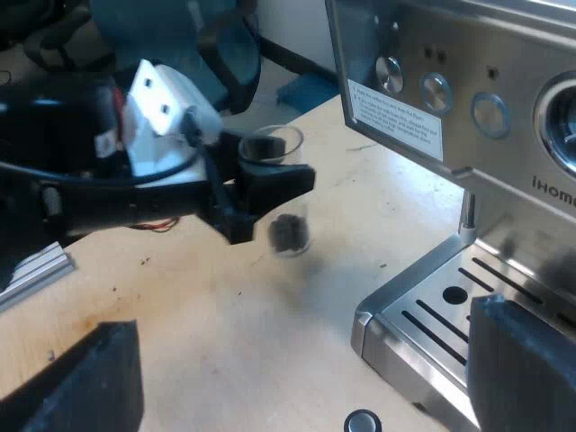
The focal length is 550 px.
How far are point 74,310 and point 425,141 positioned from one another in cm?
45.7

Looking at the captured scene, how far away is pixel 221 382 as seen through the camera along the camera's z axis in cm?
48.7

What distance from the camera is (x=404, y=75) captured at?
0.26m

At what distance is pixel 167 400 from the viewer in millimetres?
485

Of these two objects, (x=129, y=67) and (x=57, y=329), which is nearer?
(x=57, y=329)

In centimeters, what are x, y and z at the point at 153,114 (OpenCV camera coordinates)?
(-9.6, -7.5, 37.3)

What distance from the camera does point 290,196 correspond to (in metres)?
0.44

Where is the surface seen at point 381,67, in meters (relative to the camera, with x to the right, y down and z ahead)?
(0.042, -0.079, 0.273)

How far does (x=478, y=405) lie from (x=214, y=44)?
47.32 inches

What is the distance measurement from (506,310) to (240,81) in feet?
4.42

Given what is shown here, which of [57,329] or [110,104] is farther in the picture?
[57,329]

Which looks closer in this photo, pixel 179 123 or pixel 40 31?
pixel 179 123

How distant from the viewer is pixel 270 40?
2109 millimetres

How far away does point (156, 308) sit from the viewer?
0.57 metres

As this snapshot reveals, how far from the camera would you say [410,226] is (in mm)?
580

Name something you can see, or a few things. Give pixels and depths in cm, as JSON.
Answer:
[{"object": "chair", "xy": [226, 44], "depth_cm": 133.5}, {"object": "aluminium rail", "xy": [36, 270], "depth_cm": 62.6}, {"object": "espresso machine", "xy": [450, 99], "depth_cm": 24.3}]

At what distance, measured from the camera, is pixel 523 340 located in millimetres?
89

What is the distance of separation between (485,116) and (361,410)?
219 millimetres
